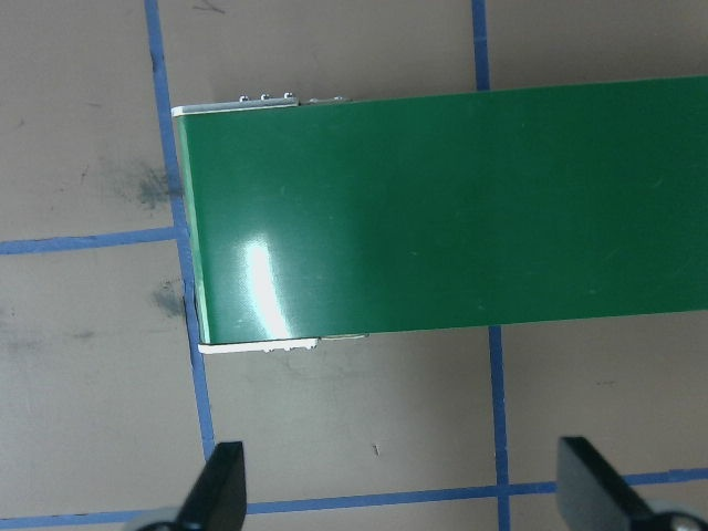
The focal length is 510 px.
[INFO] the surface at 372,114 or the surface at 535,84 in front: surface at 372,114
[INFO] closest to lens, the surface at 538,311 or the surface at 249,472: surface at 538,311
[INFO] sensor-to-surface at 77,45 distance (millimeters): 383
[INFO] nearer the camera, the surface at 558,155 or the surface at 141,513: surface at 558,155
[INFO] 3D dist the surface at 372,114 to the surface at 535,84 (millimeters): 144
[INFO] point-to-point distance the surface at 538,311–the surface at 77,45 (millimeters): 386
[INFO] Distance (the surface at 141,513, the surface at 249,472) (millimeters): 104
